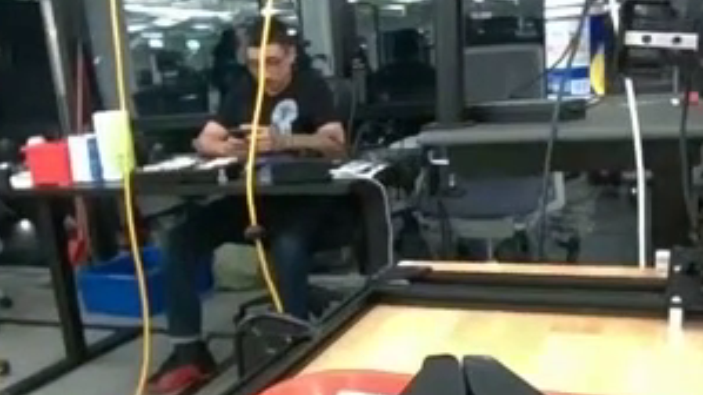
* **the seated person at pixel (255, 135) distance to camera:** 213.1 cm
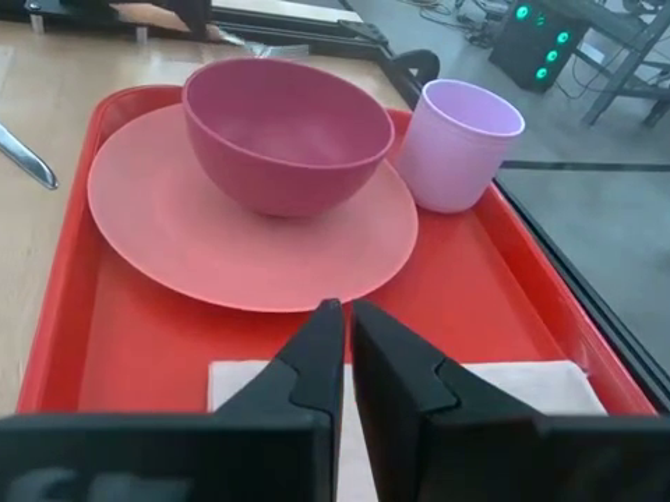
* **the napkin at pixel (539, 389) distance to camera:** 28.7 cm
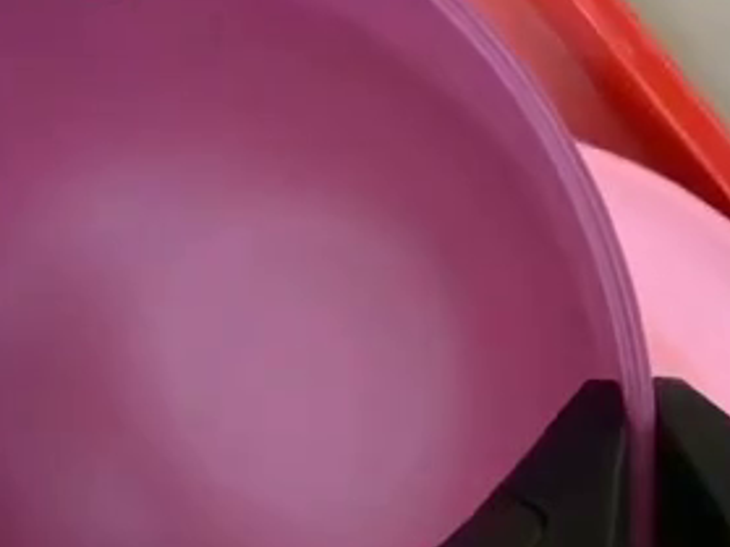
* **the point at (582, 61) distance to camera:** 22.7 cm
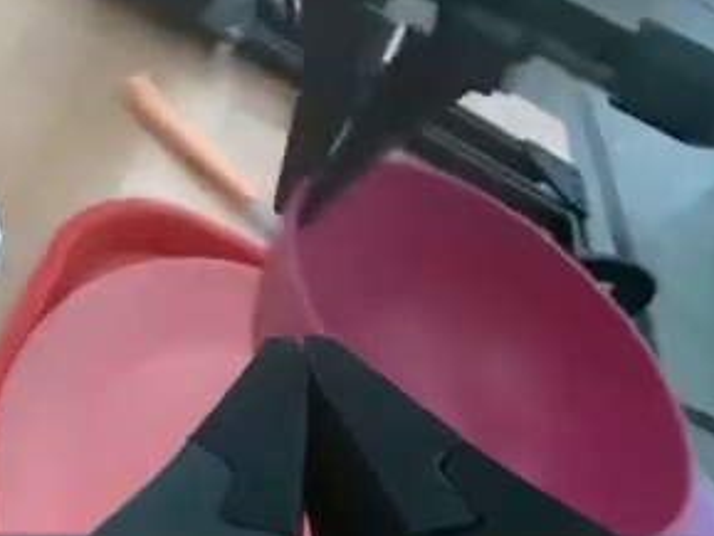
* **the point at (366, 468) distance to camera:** 7.3 cm
